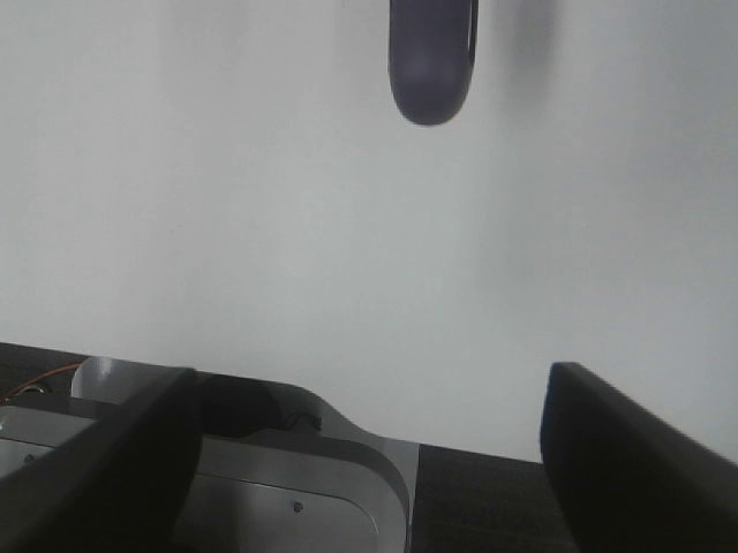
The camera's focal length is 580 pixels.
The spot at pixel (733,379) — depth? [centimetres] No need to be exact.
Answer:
31
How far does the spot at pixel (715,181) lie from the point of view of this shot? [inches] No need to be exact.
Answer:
12
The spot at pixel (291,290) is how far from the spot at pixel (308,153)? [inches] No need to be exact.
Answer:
3
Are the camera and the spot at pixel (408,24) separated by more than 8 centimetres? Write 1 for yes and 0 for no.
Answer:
1
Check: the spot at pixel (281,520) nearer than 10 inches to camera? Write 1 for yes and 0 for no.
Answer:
0
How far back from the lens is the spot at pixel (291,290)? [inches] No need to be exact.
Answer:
14
